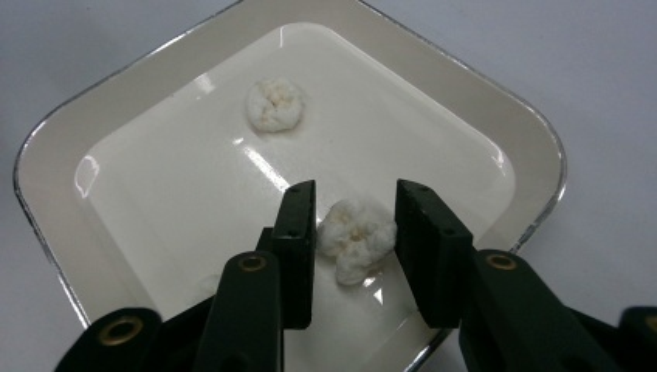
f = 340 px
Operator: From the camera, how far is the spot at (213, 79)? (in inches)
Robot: 6.1
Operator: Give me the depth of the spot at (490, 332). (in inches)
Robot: 2.3
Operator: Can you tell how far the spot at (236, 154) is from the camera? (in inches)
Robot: 5.3
